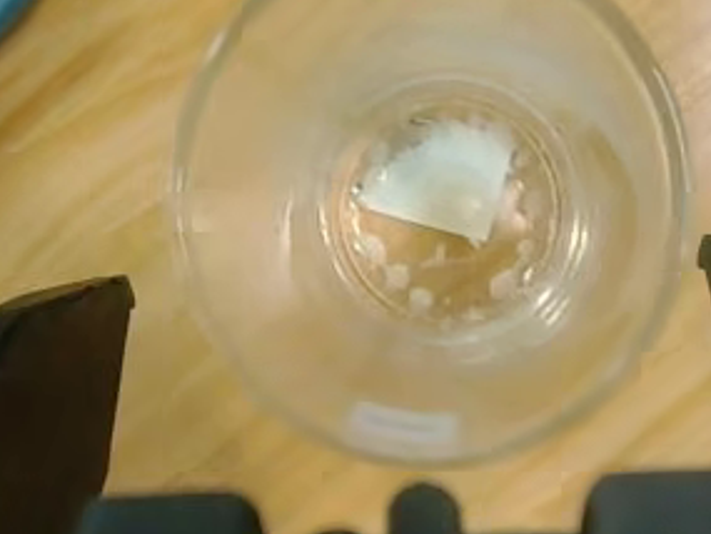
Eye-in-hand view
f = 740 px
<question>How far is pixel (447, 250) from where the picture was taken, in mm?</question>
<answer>Around 180 millimetres.</answer>
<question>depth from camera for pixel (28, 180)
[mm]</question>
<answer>197 millimetres from the camera.</answer>
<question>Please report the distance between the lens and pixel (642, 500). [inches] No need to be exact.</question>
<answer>2 inches from the camera.</answer>
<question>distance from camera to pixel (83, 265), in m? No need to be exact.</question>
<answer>Close to 0.20 metres.</answer>
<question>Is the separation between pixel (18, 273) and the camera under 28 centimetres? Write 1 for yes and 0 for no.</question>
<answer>1</answer>
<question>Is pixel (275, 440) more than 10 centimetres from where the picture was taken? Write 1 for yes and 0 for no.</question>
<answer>1</answer>
